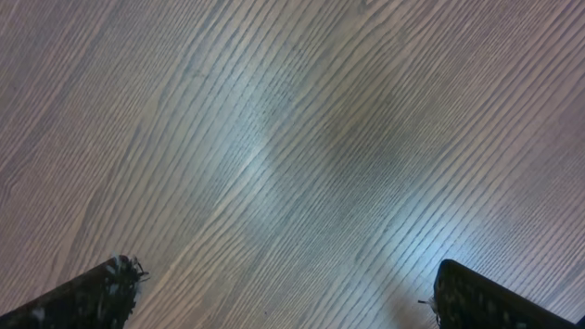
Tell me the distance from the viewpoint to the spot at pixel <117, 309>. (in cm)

It's roughly 8.0 cm from the lens.

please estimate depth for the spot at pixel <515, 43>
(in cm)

Around 30.9 cm.

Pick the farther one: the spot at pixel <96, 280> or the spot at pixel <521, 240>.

The spot at pixel <521, 240> sits farther back.

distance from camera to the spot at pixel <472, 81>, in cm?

About 31.6 cm.

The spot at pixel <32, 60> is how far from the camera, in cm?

Roughly 32.0 cm from the viewpoint.

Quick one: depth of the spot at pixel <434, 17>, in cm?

30.6 cm from the camera.

